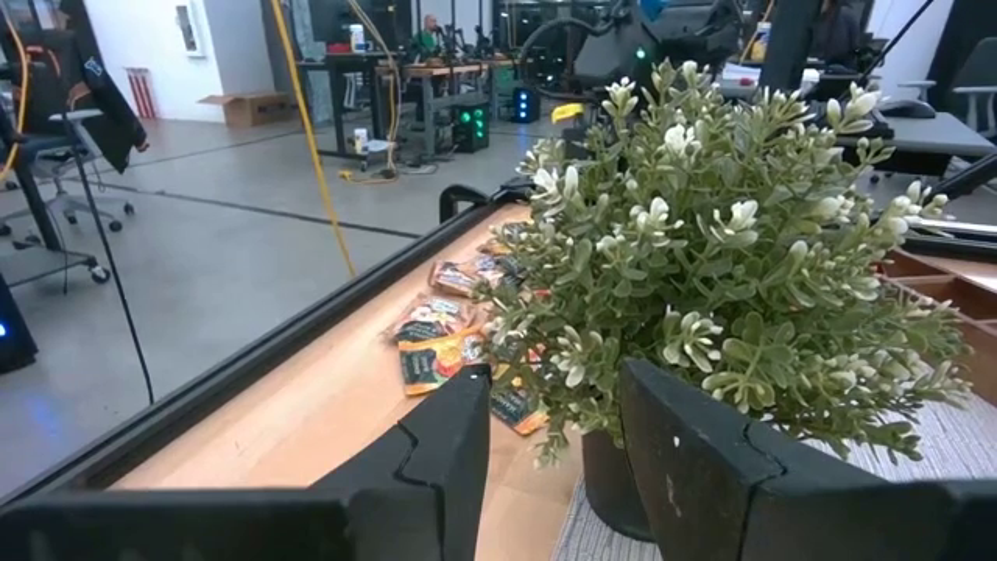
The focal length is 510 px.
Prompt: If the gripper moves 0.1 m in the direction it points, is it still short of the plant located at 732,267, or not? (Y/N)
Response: N.

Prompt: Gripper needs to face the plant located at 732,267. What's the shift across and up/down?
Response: 0.062 m right, 0.007 m up.

